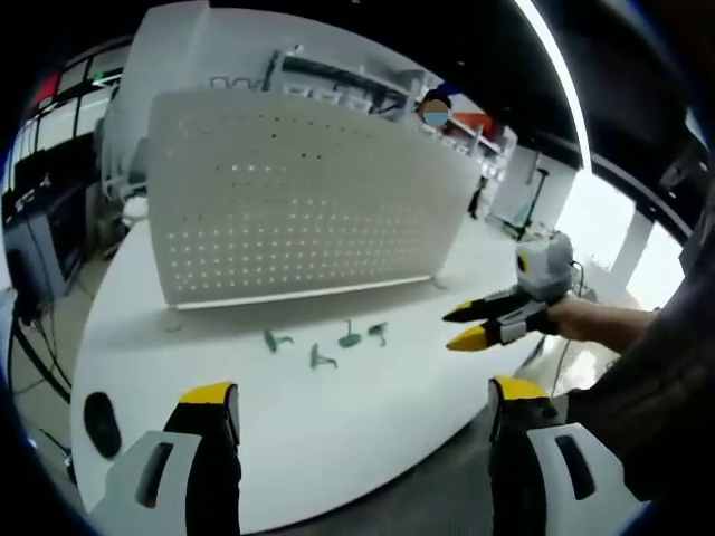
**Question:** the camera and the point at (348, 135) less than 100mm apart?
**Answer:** No.

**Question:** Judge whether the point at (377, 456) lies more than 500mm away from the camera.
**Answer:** No.

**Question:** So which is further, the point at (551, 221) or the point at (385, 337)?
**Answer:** point at (551, 221)

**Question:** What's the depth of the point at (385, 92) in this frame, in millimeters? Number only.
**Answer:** 2297

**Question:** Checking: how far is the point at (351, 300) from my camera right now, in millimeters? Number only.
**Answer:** 518

